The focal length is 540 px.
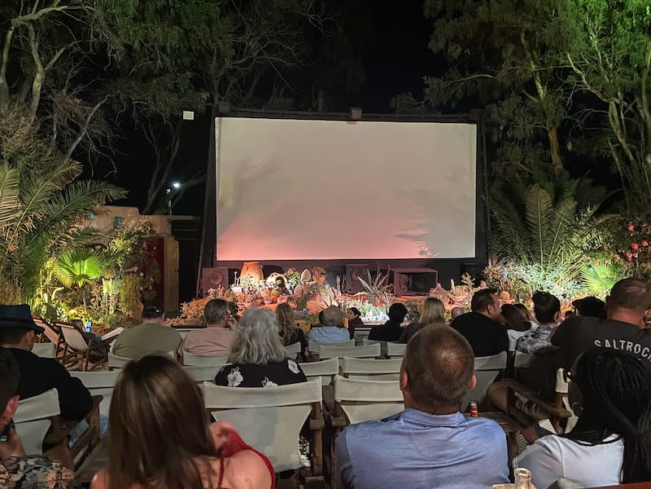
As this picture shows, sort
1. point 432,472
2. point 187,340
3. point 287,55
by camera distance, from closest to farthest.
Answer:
1. point 432,472
2. point 187,340
3. point 287,55

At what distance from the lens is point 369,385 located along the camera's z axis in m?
2.37

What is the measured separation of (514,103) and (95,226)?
8269 mm

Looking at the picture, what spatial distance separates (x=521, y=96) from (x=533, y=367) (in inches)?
388

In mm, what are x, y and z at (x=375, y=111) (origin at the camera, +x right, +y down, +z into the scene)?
(1501, -3992, 16344)

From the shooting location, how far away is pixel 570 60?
9586 mm

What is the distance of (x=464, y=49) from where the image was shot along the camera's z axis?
1136 cm

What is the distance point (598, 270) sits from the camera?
9047 millimetres

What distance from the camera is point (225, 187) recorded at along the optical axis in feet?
31.9

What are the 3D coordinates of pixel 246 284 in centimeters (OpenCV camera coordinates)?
(-131, 65, 902)

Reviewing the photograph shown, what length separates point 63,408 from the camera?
2.23 m

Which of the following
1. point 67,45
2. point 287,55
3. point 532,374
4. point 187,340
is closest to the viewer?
point 532,374

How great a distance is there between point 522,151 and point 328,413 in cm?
985

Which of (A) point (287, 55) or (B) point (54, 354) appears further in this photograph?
(A) point (287, 55)

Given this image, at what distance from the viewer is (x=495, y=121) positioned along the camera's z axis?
1147 cm

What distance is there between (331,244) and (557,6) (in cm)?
563

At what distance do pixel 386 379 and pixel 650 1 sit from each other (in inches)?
344

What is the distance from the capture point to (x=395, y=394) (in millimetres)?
2391

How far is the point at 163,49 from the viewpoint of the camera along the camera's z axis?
36.5 feet

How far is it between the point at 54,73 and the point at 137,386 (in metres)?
11.6

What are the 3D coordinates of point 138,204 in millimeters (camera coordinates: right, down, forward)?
(-6331, -1338, 18469)

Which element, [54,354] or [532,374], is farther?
[54,354]

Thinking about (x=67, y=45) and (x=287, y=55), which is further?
(x=287, y=55)
